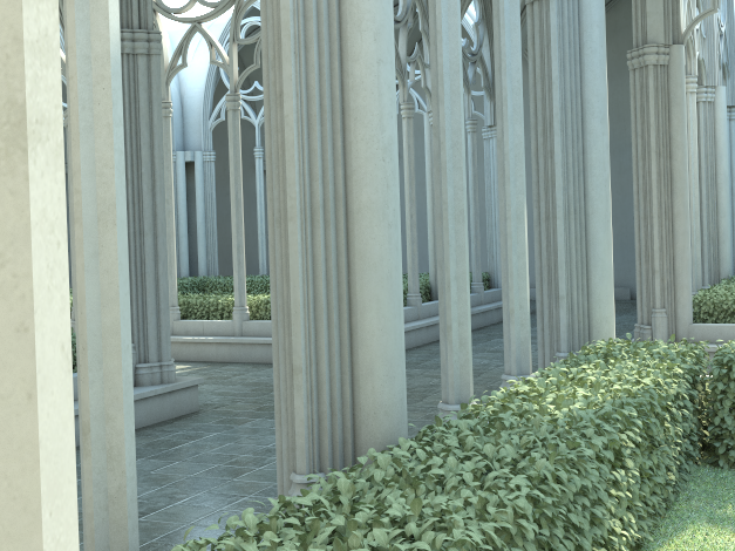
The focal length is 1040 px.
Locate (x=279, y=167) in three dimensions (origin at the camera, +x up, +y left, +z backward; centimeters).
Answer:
(49, 40, -469)

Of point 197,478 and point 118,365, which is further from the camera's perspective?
point 197,478

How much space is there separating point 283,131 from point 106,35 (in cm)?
141

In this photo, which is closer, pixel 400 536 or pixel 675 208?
pixel 400 536

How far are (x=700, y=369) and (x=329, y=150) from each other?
4.43 m

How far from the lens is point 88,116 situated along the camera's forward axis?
130 inches

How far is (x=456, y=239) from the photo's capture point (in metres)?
6.35

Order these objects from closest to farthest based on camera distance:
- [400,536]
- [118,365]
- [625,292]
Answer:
1. [118,365]
2. [400,536]
3. [625,292]

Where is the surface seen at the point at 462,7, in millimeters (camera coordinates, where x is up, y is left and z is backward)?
(4911, -1738, -18986)

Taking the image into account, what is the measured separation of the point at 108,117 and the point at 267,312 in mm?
12832

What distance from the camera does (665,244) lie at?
42.6 feet

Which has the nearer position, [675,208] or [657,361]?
[657,361]

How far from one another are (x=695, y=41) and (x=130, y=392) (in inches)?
557

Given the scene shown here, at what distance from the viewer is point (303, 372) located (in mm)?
4612

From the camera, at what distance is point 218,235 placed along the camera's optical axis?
30938mm

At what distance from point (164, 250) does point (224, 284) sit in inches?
559

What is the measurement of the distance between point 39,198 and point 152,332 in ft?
34.2

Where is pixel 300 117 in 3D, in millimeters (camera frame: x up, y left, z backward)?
(699, 297, -4583)

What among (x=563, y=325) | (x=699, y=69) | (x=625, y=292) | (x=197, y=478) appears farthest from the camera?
(x=625, y=292)

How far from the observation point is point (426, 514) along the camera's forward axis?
3.69 metres

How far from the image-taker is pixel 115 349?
132 inches

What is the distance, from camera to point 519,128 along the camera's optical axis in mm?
7488

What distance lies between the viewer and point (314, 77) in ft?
15.1
